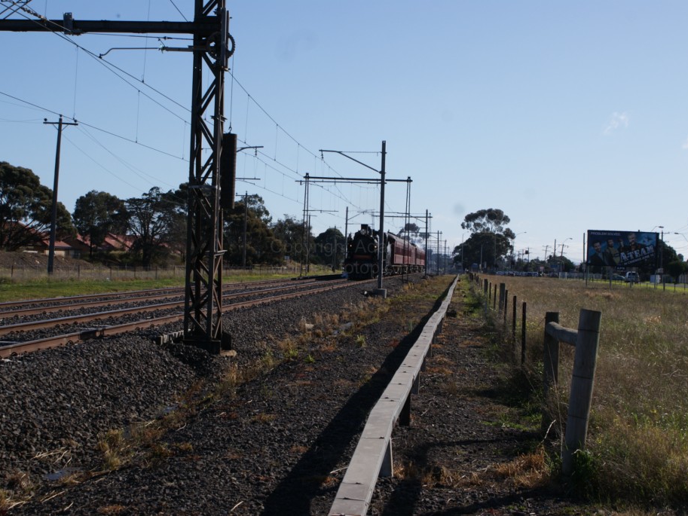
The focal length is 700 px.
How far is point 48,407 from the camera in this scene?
7.79 metres

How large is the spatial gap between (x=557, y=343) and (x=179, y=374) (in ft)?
21.0

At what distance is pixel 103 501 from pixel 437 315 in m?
10.2

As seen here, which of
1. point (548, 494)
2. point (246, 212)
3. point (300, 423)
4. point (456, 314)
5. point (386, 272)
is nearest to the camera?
point (548, 494)

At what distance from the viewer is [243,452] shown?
6025 mm

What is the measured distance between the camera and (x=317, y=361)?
11.4 meters

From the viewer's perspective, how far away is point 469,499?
4.67 m

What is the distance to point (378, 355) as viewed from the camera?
11.8 m

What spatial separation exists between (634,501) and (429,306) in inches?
820

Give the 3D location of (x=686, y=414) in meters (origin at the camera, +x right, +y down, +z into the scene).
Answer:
(2.77, 1.27, 5.66)

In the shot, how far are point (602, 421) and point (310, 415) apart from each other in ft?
9.61

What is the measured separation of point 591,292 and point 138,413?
3827 cm

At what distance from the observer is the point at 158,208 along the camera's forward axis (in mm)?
69798

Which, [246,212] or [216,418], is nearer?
[216,418]

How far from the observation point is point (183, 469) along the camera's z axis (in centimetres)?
558

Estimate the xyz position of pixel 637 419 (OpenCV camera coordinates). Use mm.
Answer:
(2250, 1244, 5366)

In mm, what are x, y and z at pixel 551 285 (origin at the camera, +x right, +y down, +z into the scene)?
(17310, 2259, 58211)

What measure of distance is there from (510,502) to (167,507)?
7.46ft

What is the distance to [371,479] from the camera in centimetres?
401

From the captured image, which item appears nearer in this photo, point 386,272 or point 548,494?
point 548,494

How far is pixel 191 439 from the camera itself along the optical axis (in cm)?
662

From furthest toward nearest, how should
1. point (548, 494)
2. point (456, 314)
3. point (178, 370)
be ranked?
point (456, 314) > point (178, 370) > point (548, 494)

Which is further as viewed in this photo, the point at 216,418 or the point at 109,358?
the point at 109,358
